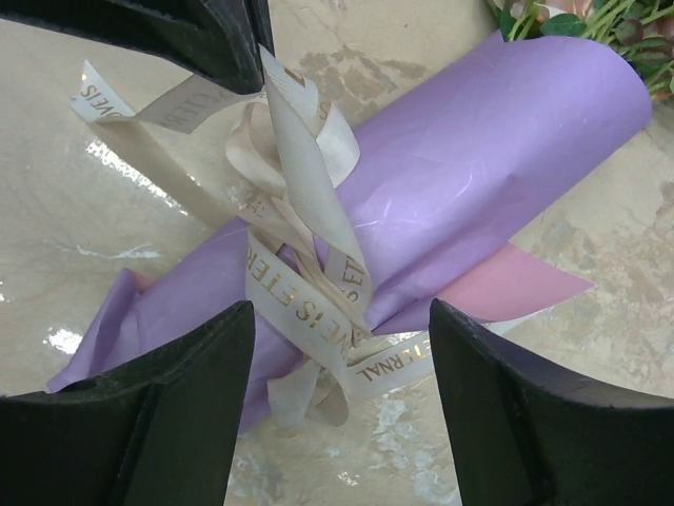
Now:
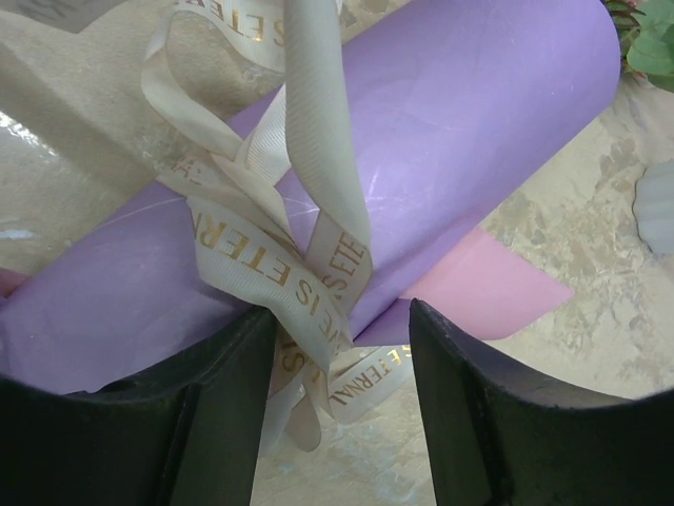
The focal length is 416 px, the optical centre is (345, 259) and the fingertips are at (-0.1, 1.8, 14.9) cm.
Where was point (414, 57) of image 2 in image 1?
[425, 114]
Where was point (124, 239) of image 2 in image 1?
[211, 255]
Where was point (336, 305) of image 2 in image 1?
[347, 311]
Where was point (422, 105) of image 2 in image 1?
[430, 149]
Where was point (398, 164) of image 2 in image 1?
[409, 194]
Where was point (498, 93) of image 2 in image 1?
[496, 134]
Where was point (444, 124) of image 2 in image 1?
[450, 161]
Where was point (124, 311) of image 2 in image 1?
[209, 304]
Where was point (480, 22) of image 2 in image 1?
[483, 82]
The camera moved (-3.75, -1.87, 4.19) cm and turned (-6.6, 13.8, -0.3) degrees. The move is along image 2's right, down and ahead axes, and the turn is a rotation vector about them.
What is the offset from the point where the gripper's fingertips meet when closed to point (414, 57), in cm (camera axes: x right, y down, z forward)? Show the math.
Same point in image 1: (425, 114)
Lens distortion: small
With the camera's turn undone = (425, 114) rotated by (6.6, -13.8, 0.3) degrees = (326, 61)
Shift in x = 326 - 414 = -88 px
Pixels from centre = 326 - 345 = -19 px
Depth = (focal length * move right - pixels from centre * move ahead) / shift = (416 * (-3.75) - (-19) * 4.19) / (-88) = (-1560 - (-79.61)) / (-88) = -1480.39 / (-88) = 16.8 cm
Right of the camera = (x - centre x) * depth / focal length = (414 - 345) * 16.8 / 416 = 2.8 cm
Down from the camera = (y - centre y) * depth / focal length = (57 - 259) * 16.8 / 416 = -8.2 cm
From the fingertips = (right, down, depth) - fingertips = (2.8, -8.2, 16.8) - (-0.1, 1.8, 14.9) = (2.9, -10.0, 1.9) cm
Between the fingers? no
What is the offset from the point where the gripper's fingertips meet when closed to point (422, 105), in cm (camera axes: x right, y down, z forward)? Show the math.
Same point in image 1: (430, 149)
Lens distortion: small
With the camera's turn undone = (430, 149) rotated by (6.6, -13.8, 0.3) degrees = (331, 99)
Shift in x = 331 - 422 = -91 px
Pixels from centre = 331 - 345 = -14 px
Depth = (focal length * move right - pixels from centre * move ahead) / shift = (416 * (-3.75) - (-14) * 4.19) / (-91) = (-1560 - (-58.66)) / (-91) = -1501.34 / (-91) = 16.5 cm
Right of the camera = (x - centre x) * depth / focal length = (422 - 345) * 16.5 / 416 = 3.1 cm
Down from the camera = (y - centre y) * depth / focal length = (105 - 259) * 16.5 / 416 = -6.1 cm
From the fingertips = (right, down, depth) - fingertips = (3.1, -6.1, 16.5) - (-0.1, 1.8, 14.9) = (3.2, -7.9, 1.6) cm
Between the fingers? no
